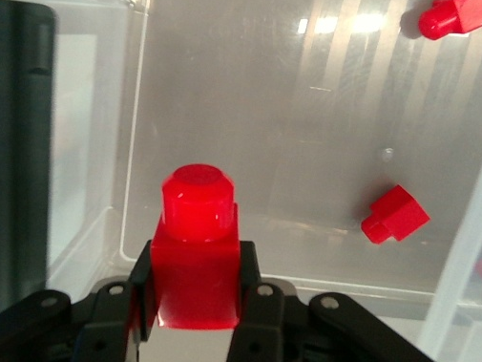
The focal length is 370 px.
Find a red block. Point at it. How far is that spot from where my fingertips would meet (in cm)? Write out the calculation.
Where the fingertips would meet: pixel (199, 276), depth: about 16.4 cm
Red block: pixel (196, 248), depth: about 12.9 cm
Ahead = object depth - fingertip depth = 12.9 - 16.4 = -3.5 cm
Right of the fingertips: about 0.1 cm
Down from the fingertips: about -2.3 cm
Straight-line distance = sqrt(ahead^2 + right^2 + down^2) = sqrt((-3.5)^2 + 0.1^2 + (-2.3)^2) = 4.2 cm
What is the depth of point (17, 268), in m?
0.192
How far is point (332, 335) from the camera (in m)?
0.100
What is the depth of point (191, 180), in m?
0.135
